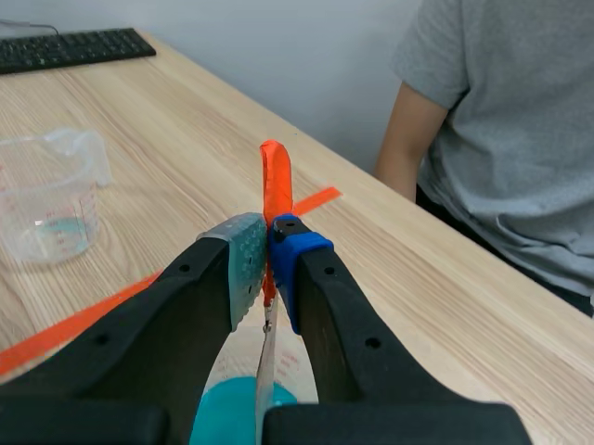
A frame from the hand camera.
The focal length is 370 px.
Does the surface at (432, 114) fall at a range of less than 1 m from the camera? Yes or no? Yes.
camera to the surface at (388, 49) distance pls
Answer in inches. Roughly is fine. 33 in.
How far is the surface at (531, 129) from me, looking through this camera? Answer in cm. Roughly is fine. 56 cm.
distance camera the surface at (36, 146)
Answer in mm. 322 mm.
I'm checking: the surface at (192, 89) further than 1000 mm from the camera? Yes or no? No.
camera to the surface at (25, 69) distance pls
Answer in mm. 582 mm.
